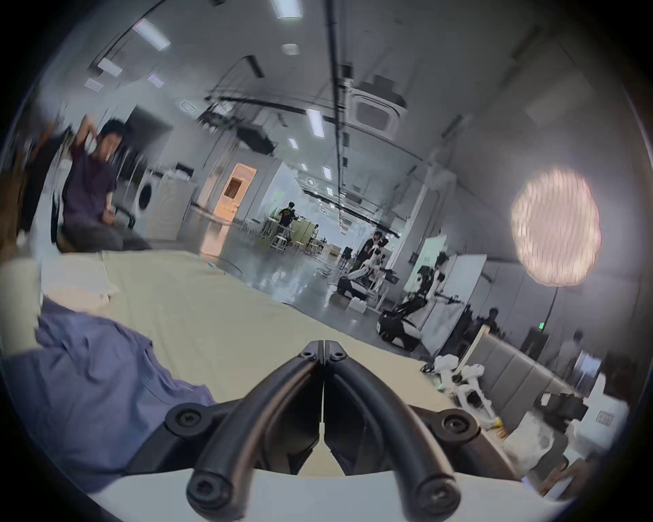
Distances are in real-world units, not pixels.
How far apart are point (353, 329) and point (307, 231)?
15.335 ft

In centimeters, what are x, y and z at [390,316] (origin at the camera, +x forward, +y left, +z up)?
(271.3, -94.7, -82.3)

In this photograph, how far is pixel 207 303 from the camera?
2.056 feet

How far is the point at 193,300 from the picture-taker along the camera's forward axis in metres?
0.586

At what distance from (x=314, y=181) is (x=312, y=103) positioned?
3223mm

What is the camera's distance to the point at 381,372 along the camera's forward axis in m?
0.743

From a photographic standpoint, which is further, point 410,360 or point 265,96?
point 265,96

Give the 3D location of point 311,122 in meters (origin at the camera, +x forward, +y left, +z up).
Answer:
(3.831, 0.372, 3.334)

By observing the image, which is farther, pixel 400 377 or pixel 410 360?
pixel 410 360

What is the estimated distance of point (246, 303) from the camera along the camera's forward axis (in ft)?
2.620

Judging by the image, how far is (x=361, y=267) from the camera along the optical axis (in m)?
4.118

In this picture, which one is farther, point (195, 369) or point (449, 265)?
point (449, 265)

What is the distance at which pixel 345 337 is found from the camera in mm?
963

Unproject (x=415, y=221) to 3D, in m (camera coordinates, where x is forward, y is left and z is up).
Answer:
(5.615, -2.787, 1.264)

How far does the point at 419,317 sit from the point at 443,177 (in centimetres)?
336.8

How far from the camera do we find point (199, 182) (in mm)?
5637

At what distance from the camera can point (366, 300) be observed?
3.967 metres

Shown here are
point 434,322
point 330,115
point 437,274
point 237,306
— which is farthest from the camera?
point 330,115

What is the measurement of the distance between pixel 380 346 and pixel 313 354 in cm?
252.5

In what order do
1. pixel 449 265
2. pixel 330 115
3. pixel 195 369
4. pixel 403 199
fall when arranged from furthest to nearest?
pixel 403 199
pixel 330 115
pixel 449 265
pixel 195 369

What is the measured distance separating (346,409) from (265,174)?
7445mm

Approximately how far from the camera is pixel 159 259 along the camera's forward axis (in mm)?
676

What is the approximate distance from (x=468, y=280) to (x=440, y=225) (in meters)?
3.814
